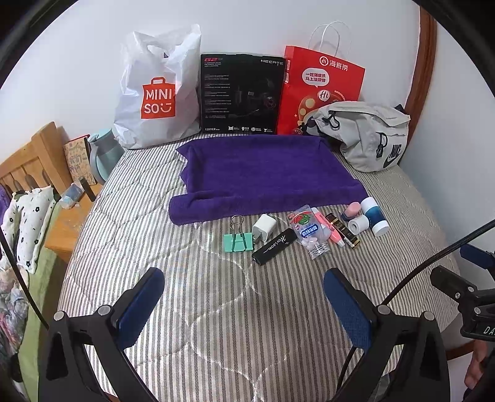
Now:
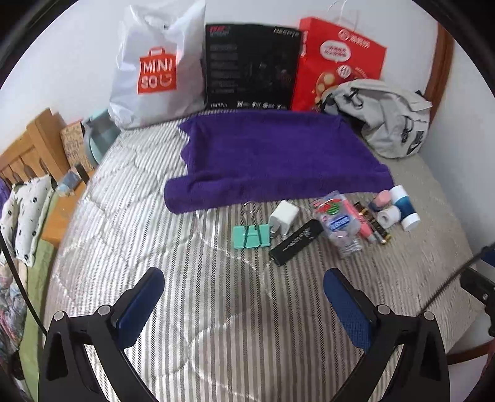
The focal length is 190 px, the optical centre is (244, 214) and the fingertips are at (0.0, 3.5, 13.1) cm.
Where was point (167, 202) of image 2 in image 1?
[171, 216]
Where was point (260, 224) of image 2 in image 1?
[245, 233]
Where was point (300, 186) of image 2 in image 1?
[281, 201]
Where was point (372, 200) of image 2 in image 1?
[344, 211]
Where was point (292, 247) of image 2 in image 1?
[271, 250]
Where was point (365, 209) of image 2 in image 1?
[336, 219]
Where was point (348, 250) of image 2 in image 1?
[317, 252]
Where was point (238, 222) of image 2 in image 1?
[228, 231]
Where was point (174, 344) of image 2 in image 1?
[176, 328]
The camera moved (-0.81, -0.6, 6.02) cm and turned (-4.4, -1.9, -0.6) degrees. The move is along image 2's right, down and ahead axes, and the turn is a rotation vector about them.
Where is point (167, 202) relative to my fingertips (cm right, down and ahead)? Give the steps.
Same point in image 1: (171, 216)
Lens distortion: small
Without the rotation = (171, 216) rotated by (4.4, 1.9, 0.6) degrees = (178, 201)
Shift in x = 178 - 167 = 11 px
Pixels from centre = 178 - 244 = -66 px
Depth = (focal length · move right - pixels from centre · move ahead) / shift = (190 · (-0.81) - (-66) · 6.02) / 11 = (-153.9 - (-397.32)) / 11 = 243.42 / 11 = 22.1 cm
Right of the camera ≈ -9.5 cm
Down from the camera ≈ -1.5 cm
Offset = (right, down, depth) - fingertips = (-9.5, -1.5, 22.1) - (0.0, 3.5, 13.1) = (-9.5, -5.0, 9.0) cm
Would closing now pinch that exact spot? no
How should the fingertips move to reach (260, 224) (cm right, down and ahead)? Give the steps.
Same point in image 1: (245, 233)
Lens distortion: small
Without the rotation = (245, 233) rotated by (4.4, 1.9, 0.6) degrees = (251, 218)
Shift in x = 251 - 260 = -9 px, too small to triangulate
Estimated depth ≈ 21.7 cm
Right of the camera = (x - centre x) · depth / focal length = (260 - 244) · 21.7 / 190 = 1.8 cm
Down from the camera = (y - centre y) · depth / focal length = (224 - 214) · 21.7 / 190 = 1.1 cm
Offset = (right, down, depth) - fingertips = (1.8, 1.1, 21.7) - (0.0, 3.5, 13.1) = (1.8, -2.4, 8.6) cm
Would closing now pinch that exact spot? no
